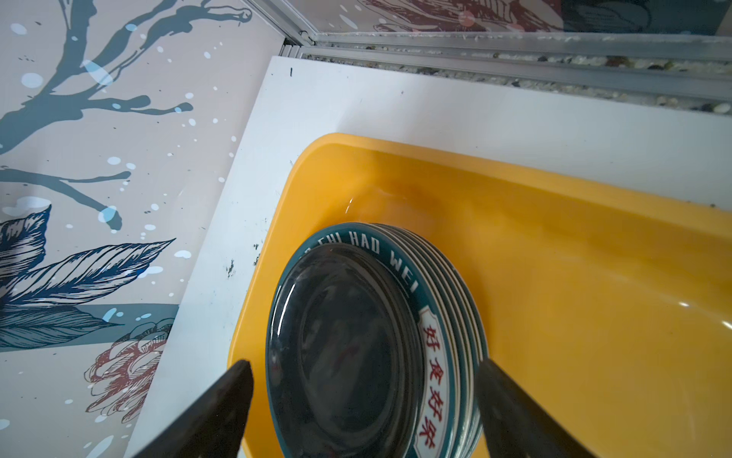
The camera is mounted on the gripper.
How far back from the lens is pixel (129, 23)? 35.2 cm
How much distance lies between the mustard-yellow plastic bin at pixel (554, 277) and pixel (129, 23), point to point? 56.2 cm
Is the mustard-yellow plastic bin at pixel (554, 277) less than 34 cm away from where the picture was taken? yes
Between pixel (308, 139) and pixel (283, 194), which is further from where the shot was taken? pixel (308, 139)
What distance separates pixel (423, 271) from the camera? 15.6 cm
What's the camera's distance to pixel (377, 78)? 28.5 cm
